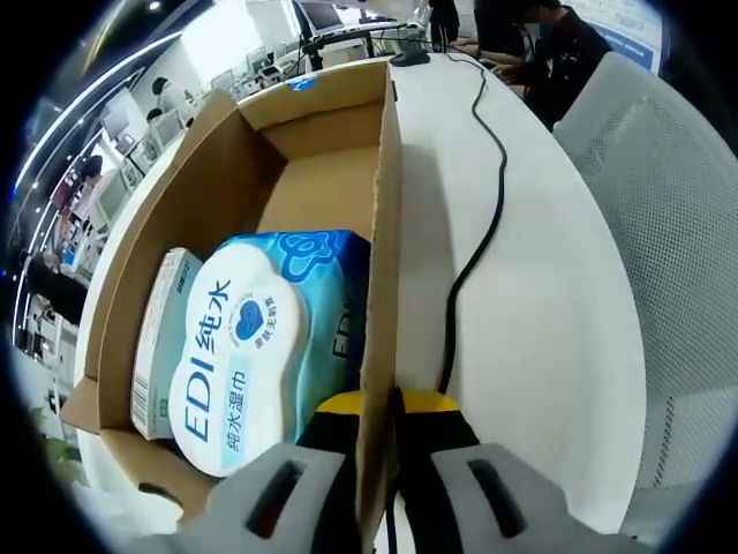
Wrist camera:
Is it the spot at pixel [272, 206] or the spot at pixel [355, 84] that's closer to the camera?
the spot at pixel [355, 84]
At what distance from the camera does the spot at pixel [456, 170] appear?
approximately 0.185 metres
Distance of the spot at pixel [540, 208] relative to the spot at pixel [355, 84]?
approximately 0.179 metres
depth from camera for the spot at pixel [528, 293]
approximately 0.130 metres
